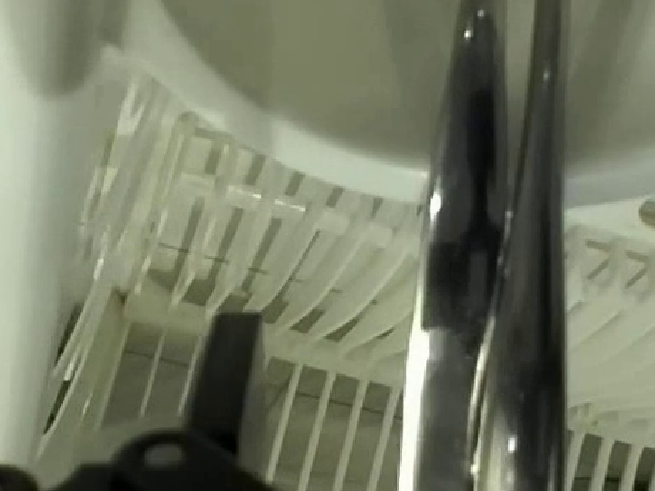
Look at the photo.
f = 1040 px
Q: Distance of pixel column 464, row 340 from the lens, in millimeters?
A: around 145mm
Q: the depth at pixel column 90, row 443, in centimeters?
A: around 47.4cm
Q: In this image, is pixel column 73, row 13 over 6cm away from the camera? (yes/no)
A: yes
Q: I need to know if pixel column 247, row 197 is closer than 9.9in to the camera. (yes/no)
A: no
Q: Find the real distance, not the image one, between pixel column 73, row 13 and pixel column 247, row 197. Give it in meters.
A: around 0.205m
